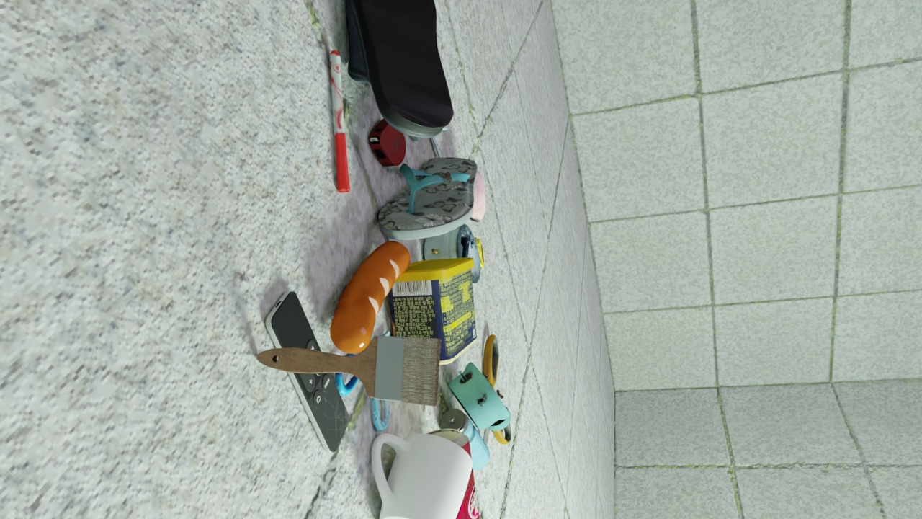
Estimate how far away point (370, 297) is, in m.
0.623
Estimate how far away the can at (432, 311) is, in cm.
77.3
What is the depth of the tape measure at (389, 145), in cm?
75.5
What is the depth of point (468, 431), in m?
0.861
